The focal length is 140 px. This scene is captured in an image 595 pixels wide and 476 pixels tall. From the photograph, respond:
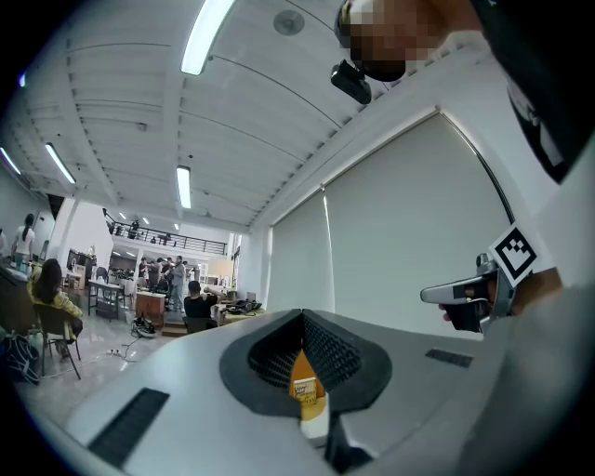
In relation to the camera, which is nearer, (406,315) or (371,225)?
(406,315)

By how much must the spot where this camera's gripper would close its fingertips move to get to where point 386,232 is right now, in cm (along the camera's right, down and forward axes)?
(78.6, -11.7, 108.3)

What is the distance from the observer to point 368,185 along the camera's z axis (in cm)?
140.7

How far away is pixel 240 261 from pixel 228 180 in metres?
2.899

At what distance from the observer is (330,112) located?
1.217 m

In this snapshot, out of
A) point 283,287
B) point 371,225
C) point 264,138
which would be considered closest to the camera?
point 371,225

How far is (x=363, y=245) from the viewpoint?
4.489ft

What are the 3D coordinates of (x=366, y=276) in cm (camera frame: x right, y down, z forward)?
(64.5, 36.1, 128.2)

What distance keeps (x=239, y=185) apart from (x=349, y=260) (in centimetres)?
219.0

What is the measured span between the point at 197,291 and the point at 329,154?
8.543 ft

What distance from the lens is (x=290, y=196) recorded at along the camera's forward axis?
240.1cm

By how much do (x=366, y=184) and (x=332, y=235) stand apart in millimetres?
728

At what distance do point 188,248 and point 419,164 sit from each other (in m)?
5.531

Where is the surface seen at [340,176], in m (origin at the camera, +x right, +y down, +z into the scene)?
(0.537, -0.856, 1.763)

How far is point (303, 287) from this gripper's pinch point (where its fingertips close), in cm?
200.7

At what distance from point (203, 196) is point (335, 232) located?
2675 mm

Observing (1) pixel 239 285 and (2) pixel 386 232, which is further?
(1) pixel 239 285

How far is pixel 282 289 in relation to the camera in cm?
244.6

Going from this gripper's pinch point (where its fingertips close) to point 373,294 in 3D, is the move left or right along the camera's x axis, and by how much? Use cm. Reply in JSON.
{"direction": "right", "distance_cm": 67.2}

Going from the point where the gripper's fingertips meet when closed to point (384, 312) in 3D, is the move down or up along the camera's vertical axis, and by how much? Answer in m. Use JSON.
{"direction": "down", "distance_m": 0.599}

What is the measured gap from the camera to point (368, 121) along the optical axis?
3.806ft

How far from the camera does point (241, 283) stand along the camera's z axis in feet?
12.997

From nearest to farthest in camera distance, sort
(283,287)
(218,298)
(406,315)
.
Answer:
(406,315), (218,298), (283,287)

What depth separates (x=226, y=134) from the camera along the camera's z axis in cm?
137.8

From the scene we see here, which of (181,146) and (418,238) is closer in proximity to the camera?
(418,238)

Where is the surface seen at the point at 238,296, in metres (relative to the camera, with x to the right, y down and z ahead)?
(-1.942, 1.763, 4.022)

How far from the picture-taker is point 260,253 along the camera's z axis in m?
3.020
